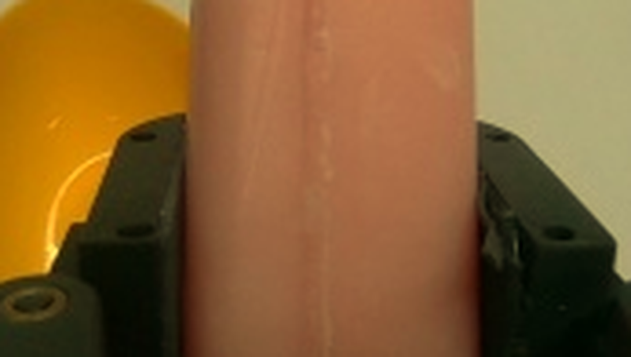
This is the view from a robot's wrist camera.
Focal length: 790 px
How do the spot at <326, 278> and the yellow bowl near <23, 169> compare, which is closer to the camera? spot at <326, 278>
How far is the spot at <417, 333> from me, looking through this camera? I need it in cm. 8.3
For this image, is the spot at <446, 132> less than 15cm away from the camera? Yep.
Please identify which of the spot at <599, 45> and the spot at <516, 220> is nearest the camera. spot at <516, 220>
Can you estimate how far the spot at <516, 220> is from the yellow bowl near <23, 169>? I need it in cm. 12.0
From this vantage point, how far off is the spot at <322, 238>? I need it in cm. 8.2
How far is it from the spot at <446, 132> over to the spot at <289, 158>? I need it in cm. 1.7
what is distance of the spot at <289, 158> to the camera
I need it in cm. 8.3
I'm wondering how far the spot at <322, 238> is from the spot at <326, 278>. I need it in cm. 0.4
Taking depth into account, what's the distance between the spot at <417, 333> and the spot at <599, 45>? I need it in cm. 17.5
